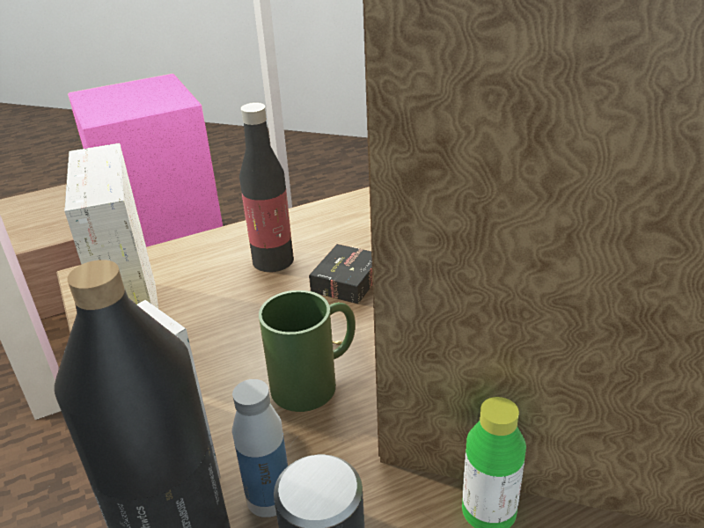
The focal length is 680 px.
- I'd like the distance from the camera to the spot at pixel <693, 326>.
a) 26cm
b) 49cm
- b) 49cm
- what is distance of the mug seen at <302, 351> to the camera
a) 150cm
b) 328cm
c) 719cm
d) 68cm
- d) 68cm
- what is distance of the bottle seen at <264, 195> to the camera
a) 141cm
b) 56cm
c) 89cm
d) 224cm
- c) 89cm
